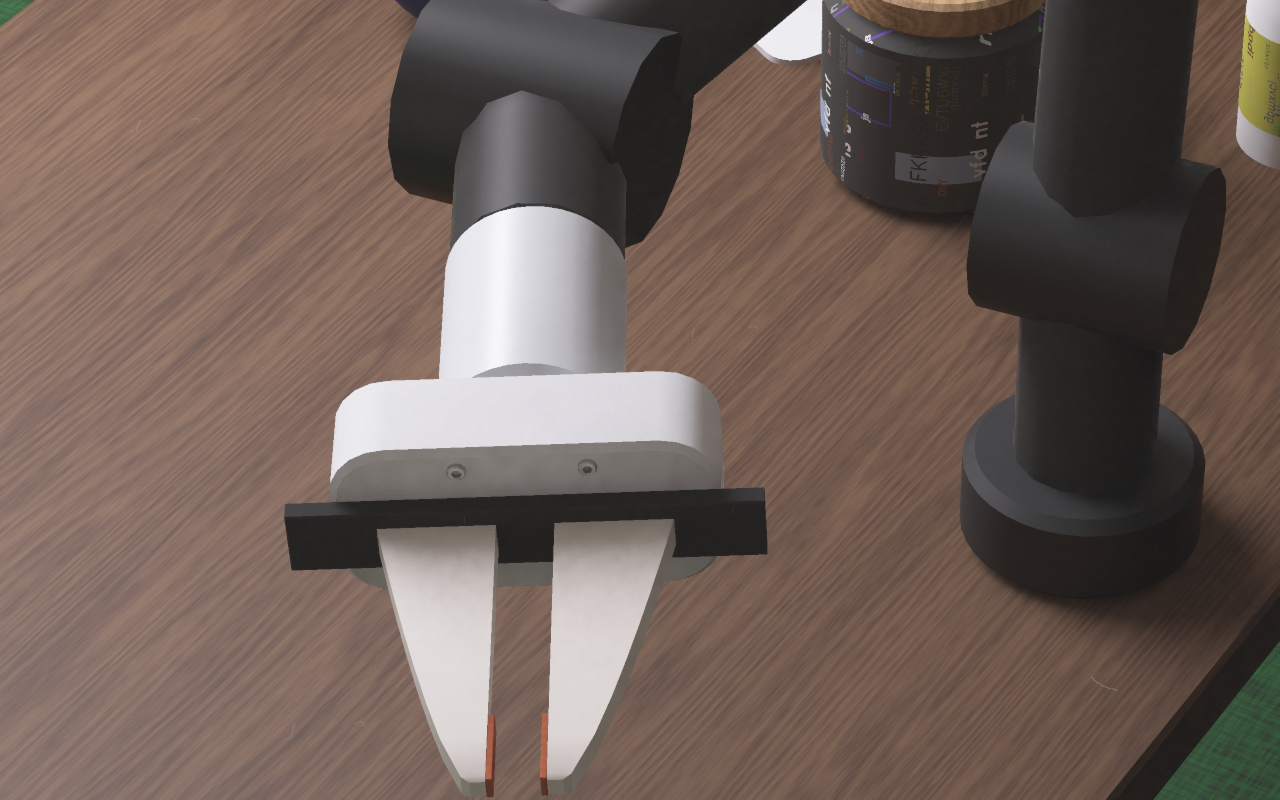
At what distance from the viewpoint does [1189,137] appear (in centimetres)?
187.8

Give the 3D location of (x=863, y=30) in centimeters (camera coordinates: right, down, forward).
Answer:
(8.2, -13.5, 179.8)

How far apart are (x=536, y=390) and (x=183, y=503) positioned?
45.0cm

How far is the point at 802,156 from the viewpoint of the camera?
187.0cm

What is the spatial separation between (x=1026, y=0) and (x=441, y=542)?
0.58m

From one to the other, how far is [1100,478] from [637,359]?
0.20 meters

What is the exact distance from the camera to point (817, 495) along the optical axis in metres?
1.71

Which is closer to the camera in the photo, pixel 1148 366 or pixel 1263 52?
pixel 1148 366

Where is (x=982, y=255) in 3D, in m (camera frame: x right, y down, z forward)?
(0.112, -0.047, 1.603)

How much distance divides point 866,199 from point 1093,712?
295mm

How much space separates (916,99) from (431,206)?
7.45 inches

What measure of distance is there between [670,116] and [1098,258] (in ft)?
0.75

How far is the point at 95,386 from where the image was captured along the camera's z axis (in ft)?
5.79

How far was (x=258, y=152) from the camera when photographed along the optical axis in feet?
6.15

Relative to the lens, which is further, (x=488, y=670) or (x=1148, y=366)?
(x=1148, y=366)

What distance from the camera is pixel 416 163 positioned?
140.1cm

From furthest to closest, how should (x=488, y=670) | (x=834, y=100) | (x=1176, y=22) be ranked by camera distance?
(x=834, y=100)
(x=1176, y=22)
(x=488, y=670)

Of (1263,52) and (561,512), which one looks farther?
(1263,52)

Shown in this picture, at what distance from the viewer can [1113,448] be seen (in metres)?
1.65

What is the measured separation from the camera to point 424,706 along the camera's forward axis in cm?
123.4

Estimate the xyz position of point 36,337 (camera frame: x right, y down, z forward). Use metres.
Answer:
(-0.219, -0.023, 1.786)

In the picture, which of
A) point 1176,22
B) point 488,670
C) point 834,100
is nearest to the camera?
point 488,670

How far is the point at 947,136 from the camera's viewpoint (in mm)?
1809
